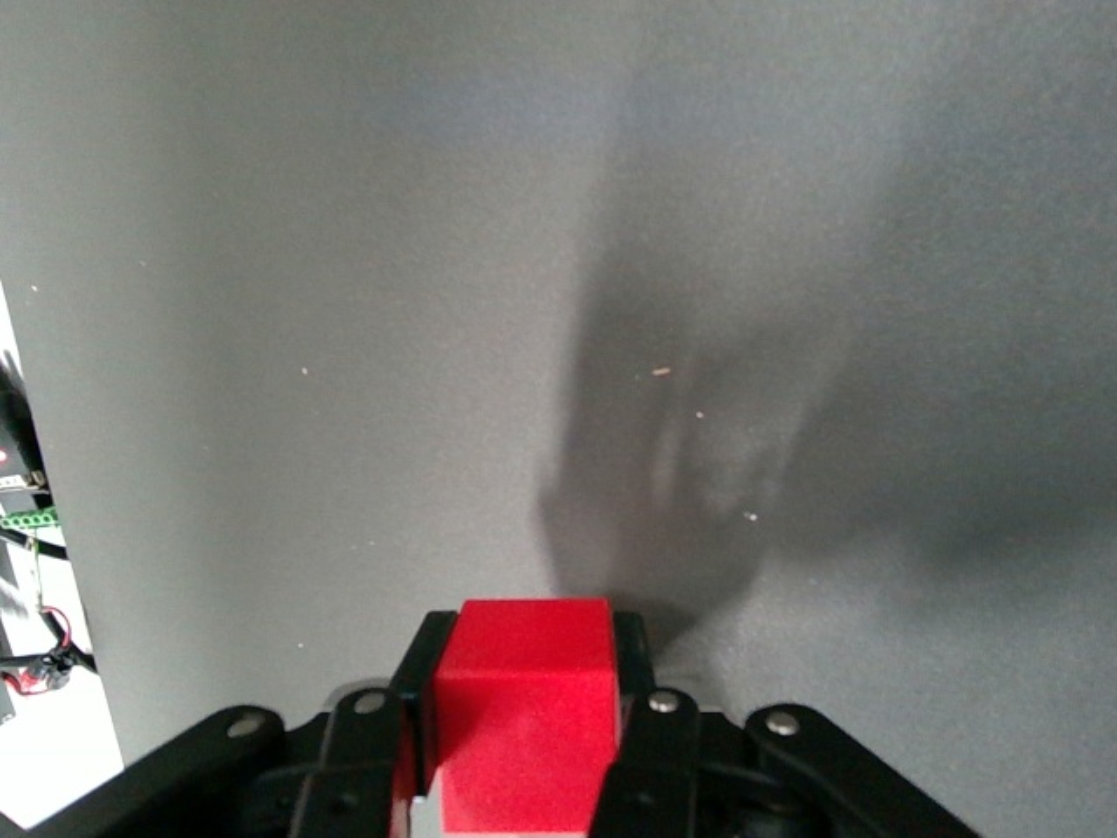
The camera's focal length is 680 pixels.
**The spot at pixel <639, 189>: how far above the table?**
0.0 centimetres.

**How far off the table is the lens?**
13.2 centimetres.

